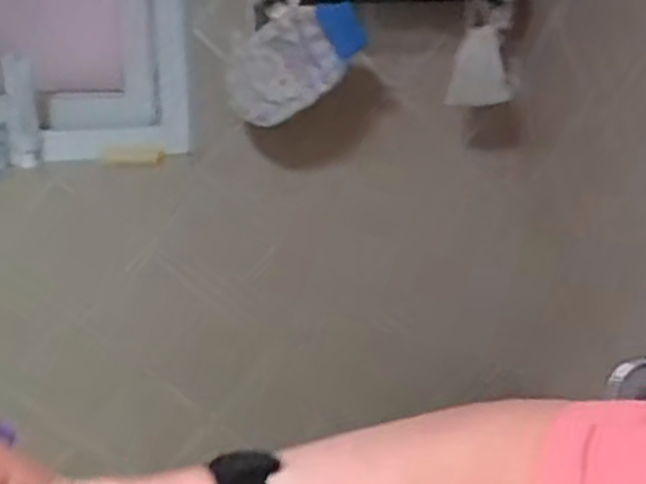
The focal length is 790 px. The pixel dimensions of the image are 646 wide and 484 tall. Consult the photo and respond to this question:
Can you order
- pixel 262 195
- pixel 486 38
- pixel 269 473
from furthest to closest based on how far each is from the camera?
pixel 262 195 > pixel 486 38 > pixel 269 473

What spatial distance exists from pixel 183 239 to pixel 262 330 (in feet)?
0.759

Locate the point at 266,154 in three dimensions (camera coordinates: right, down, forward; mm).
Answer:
(-88, -137, 1230)

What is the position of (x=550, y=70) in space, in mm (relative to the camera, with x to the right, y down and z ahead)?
(342, -259, 1196)

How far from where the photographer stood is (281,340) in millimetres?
1441

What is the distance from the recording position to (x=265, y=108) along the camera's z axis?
3.539 feet

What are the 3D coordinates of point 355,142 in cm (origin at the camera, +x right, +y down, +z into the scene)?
(5.1, -15.8, 125.3)

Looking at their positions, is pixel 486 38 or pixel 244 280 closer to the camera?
pixel 486 38

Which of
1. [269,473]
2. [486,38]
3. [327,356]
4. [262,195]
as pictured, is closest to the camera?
[269,473]

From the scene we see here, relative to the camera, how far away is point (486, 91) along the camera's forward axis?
3.884 ft

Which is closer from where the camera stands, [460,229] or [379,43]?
[379,43]

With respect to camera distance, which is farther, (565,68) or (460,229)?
(460,229)

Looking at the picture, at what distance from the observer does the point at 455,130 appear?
124.4 centimetres

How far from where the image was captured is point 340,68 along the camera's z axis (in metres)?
1.052

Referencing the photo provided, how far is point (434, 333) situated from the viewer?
1501 millimetres

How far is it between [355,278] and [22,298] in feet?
1.870

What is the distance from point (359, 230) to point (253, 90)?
1.218 ft

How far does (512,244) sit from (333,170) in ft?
1.255

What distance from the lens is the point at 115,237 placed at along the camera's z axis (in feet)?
4.231

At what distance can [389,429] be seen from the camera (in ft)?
1.207

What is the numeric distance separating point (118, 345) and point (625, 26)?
0.921 meters

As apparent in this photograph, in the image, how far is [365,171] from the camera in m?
1.286

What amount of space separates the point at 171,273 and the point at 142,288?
56mm
